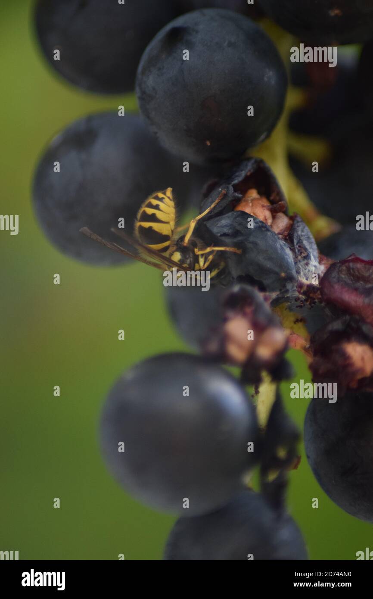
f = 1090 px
How far into the scene is the dark purple grape at (179, 434), counting from the camera? Tell me briefly.
The depth is 11.2 centimeters.

How far into the scene is the wasp at (166, 239), counting from the camera? Tell me briefly.
The depth is 13.8 centimeters.

How far into the scene is the spot at (80, 171), counting from the camera? Tell me briefly.
The depth is 15.8 centimeters.

How far into the scene is the spot at (339, 127), counting from the camera? Tell me briefly.
The depth is 16.9 centimeters.

